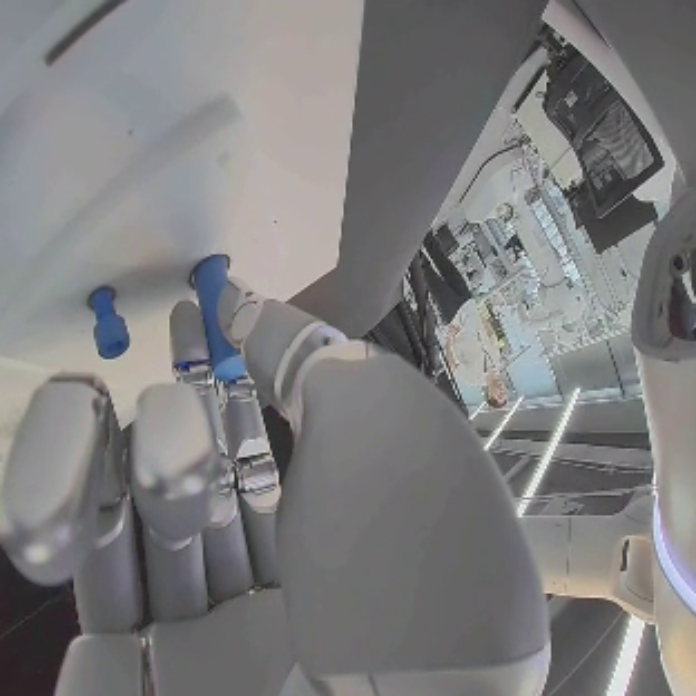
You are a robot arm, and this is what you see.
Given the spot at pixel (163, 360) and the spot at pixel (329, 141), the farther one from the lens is the spot at pixel (163, 360).
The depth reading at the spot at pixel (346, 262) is 10.3 inches.
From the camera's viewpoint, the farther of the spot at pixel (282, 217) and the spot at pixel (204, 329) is the spot at pixel (282, 217).
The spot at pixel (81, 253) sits 2.9 inches from the camera.
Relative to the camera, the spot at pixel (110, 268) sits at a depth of 3.5 inches.
